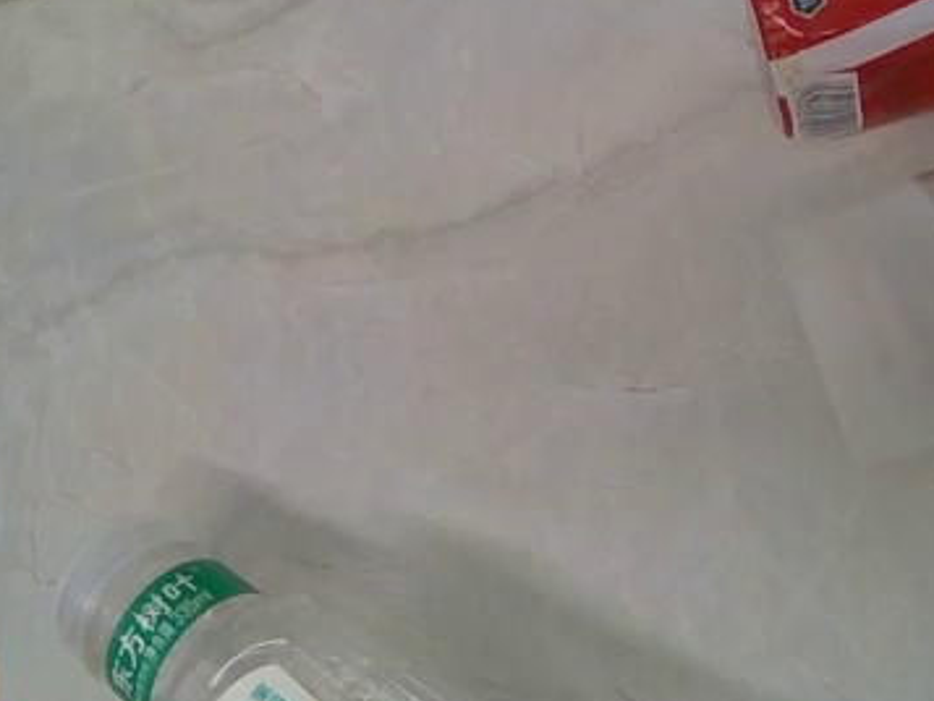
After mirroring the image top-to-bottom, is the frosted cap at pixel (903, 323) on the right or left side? right
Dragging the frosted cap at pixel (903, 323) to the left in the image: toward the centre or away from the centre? toward the centre
